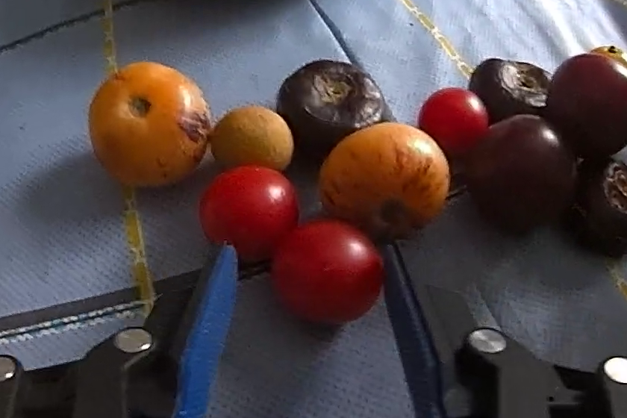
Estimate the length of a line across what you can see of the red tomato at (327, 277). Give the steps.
Actual size ≈ 2.9 cm
Endpoints: (327, 219), (327, 323)
Apparent size = 323 − 219 = 104 px
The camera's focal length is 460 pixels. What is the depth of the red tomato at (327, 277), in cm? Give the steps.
Distance = focal length × actual size / apparent size = 460 × 2.9 / 104 = 12.8 cm
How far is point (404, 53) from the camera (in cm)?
21.1
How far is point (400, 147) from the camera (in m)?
0.132
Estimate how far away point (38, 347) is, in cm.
12.0
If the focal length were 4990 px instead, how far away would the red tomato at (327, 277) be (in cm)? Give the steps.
Distance = focal length × actual size / apparent size = 4990 × 2.9 / 104 = 139.1 cm
